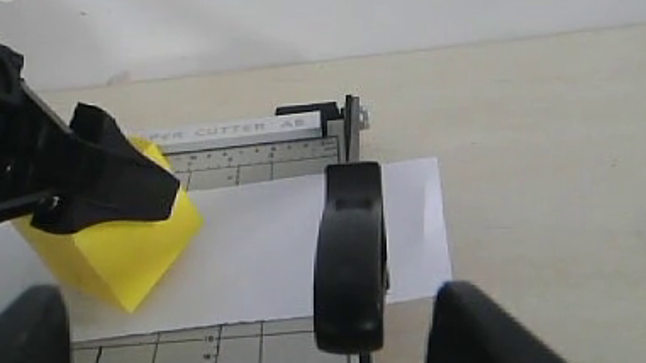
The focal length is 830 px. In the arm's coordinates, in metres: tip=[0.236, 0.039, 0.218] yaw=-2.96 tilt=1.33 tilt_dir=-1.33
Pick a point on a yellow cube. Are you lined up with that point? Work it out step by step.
Yellow cube: at (112, 260)
Going straight down, the gripper lands: below the image
Error right in the image ≈ -0.096 m
Error up in the image ≈ 0.203 m
Image right, in the arm's axes = (cos(yaw), sin(yaw)) = (cos(-2.96), sin(-2.96)) = (-0.984, -0.181)
Image up, in the arm's axes = (-sin(yaw), cos(yaw)) = (0.181, -0.984)
Move = error right × image right + error up × image up = -0.096 × (-0.984, -0.181) + 0.203 × (0.181, -0.984) = (0.131, -0.182) m
Goal = tip + move = (0.236, 0.039) + (0.131, -0.182) = (0.367, -0.143) m
Distance to move = √(0.131² + (-0.182)²) = 0.224 m
Lined up (within 0.02 m)? 0.224 ≥ 0.02, so no
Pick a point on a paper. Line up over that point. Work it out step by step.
Paper: at (248, 265)
Going straight down, the gripper lands: below the image
Error right in the image ≈ -0.039 m
Error up in the image ≈ 0.227 m
Image right, in the arm's axes = (cos(yaw), sin(yaw)) = (cos(-2.96), sin(-2.96)) = (-0.984, -0.181)
Image up, in the arm's axes = (-sin(yaw), cos(yaw)) = (0.181, -0.984)
Move = error right × image right + error up × image up = -0.039 × (-0.984, -0.181) + 0.227 × (0.181, -0.984) = (0.079, -0.216) m
Goal = tip + move = (0.236, 0.039) + (0.079, -0.216) = (0.315, -0.177) m
Distance to move = √(0.079² + (-0.216)²) = 0.230 m
Lined up before moving (within 0.02 m)? 0.230 ≥ 0.02, so no
